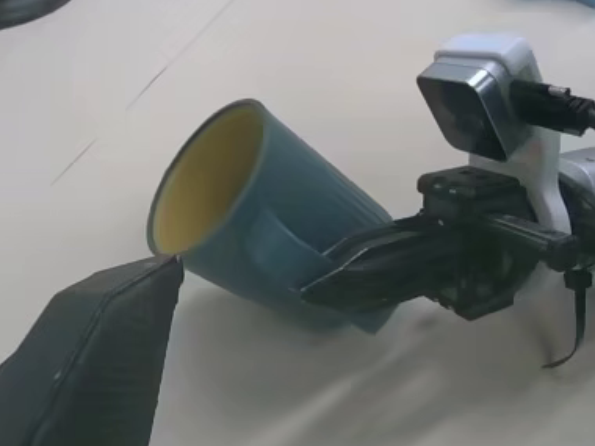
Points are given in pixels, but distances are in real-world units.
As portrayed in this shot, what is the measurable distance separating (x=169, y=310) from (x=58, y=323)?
0.086ft

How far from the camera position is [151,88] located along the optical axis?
1.597ft

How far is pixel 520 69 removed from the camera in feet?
0.75

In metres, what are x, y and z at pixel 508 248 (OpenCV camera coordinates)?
(0.087, 0.010, 0.248)

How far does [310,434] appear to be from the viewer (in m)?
0.29

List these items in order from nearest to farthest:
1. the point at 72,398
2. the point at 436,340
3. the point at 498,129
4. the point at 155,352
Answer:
the point at 72,398, the point at 155,352, the point at 498,129, the point at 436,340

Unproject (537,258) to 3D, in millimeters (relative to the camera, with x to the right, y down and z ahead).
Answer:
(93, 14, 233)

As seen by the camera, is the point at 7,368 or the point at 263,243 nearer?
the point at 7,368

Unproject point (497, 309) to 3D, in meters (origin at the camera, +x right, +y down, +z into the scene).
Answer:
(0.086, 0.037, 0.260)

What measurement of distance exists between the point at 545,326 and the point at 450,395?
0.07 meters

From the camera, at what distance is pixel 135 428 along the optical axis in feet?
0.27

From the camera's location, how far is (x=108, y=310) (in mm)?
75

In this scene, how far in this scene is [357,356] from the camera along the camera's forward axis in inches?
12.30

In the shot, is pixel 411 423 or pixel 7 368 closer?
pixel 7 368

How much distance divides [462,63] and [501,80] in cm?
1.7

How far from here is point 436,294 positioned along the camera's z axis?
0.857 feet

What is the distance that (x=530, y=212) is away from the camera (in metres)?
0.25

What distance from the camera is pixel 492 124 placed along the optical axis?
0.23 m

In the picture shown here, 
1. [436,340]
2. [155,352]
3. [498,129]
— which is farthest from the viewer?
[436,340]

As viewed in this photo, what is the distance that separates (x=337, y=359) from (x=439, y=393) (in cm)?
5.4

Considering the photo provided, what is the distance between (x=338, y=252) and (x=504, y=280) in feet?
0.23

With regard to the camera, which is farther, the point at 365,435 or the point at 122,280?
the point at 365,435
